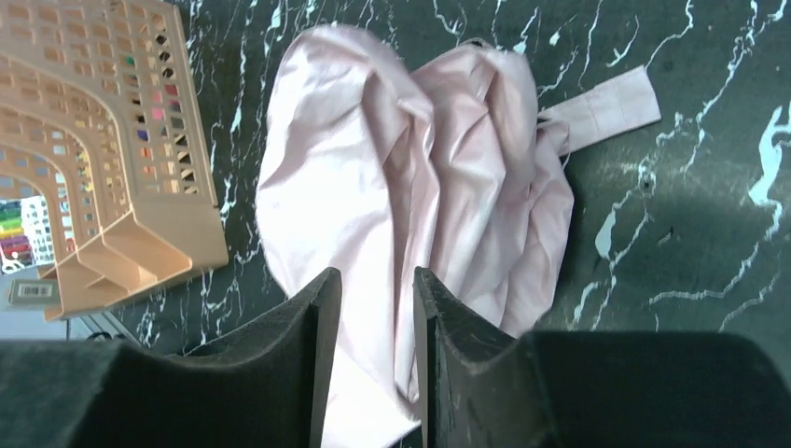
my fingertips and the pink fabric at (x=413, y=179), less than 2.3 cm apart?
no
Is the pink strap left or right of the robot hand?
right
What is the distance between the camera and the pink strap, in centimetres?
22.3 cm
